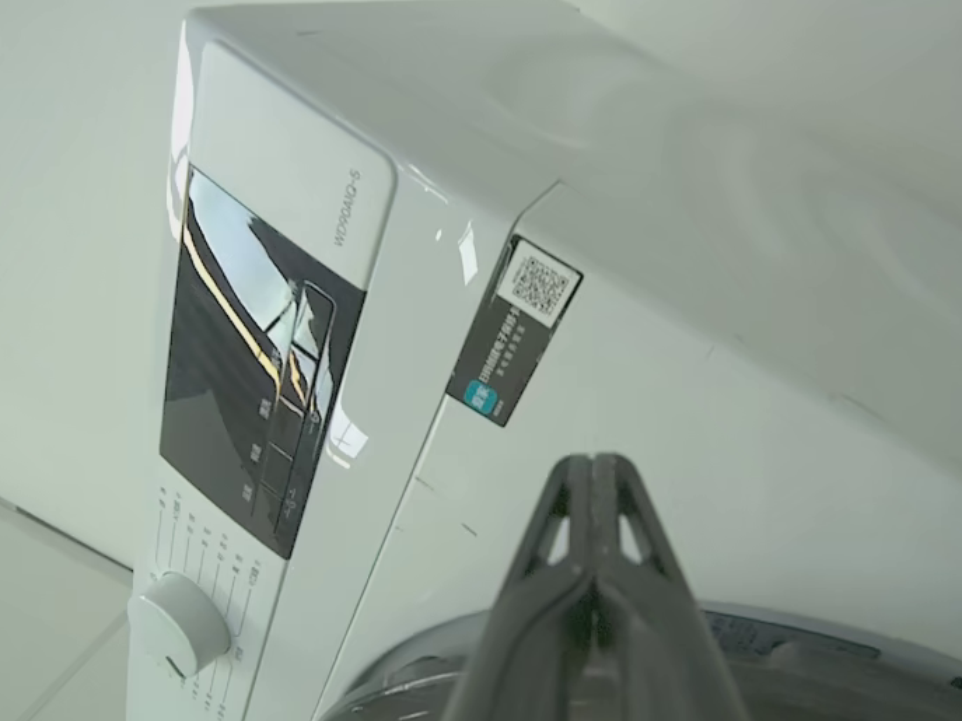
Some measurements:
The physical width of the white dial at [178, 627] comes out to 5 cm.
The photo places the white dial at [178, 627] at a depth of 37 cm.
